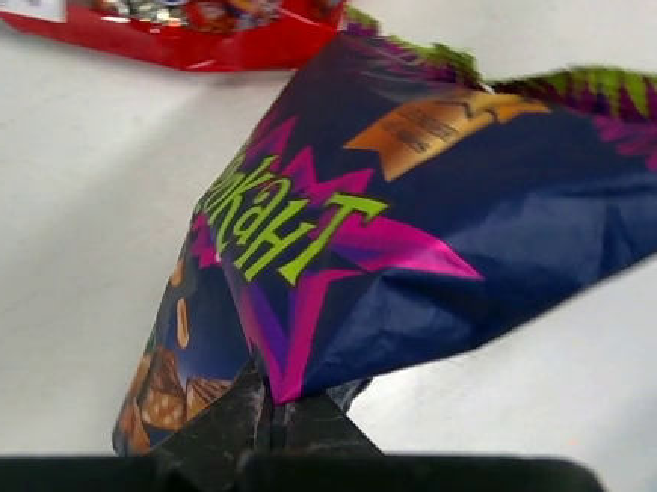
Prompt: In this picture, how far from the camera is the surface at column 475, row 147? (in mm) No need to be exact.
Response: 115

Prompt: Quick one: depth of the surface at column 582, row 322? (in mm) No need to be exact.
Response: 368

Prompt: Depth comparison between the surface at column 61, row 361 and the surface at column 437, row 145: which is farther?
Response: surface at column 61, row 361

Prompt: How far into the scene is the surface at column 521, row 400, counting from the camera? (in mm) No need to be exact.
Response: 356

